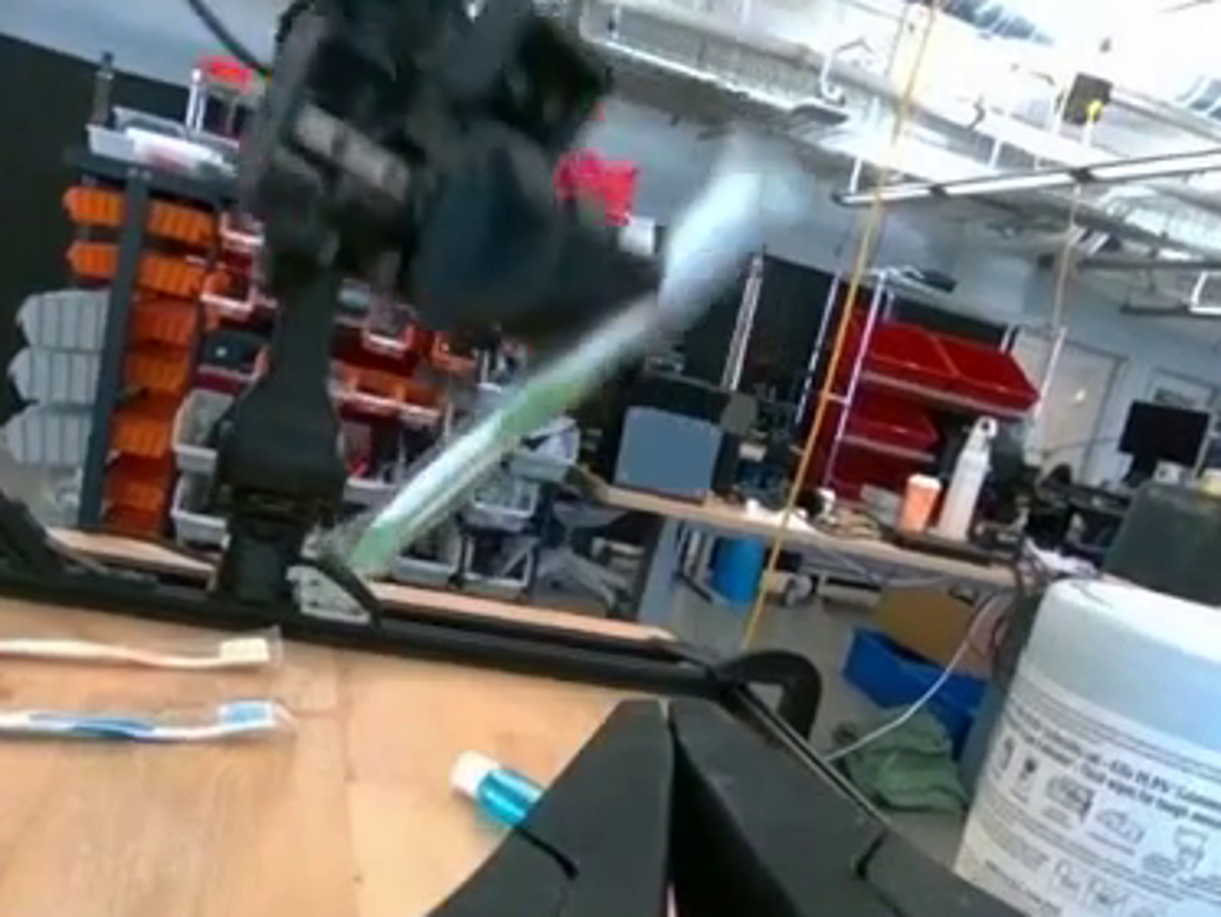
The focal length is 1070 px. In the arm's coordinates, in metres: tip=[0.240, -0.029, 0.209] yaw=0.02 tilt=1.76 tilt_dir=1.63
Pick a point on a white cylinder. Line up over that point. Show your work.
White cylinder: pixel (1196, 735)
Going straight down, the gripper lands: below the picture
Offset right in the picture ≈ 0.184 m
Offset up in the picture ≈ 0.185 m
Picture right, in the arm's axes = (cos(yaw), sin(yaw)) = (cos(0.02), sin(0.02)) = (1.000, 0.020)
Picture up, in the arm's axes = (-sin(yaw), cos(yaw)) = (-0.020, 1.000)
Move = offset right · picture right + offset up · picture up = 0.184 · (1.000, 0.020) + 0.185 · (-0.020, 1.000) = (0.180, 0.189) m
New position = tip + move = (0.240, -0.029) + (0.180, 0.189) = (0.420, 0.160) m
Length of the move = √(0.180² + 0.189²) = 0.261 m
Lined up to begin with (within 0.02 m)? 0.261 ≥ 0.02, so no
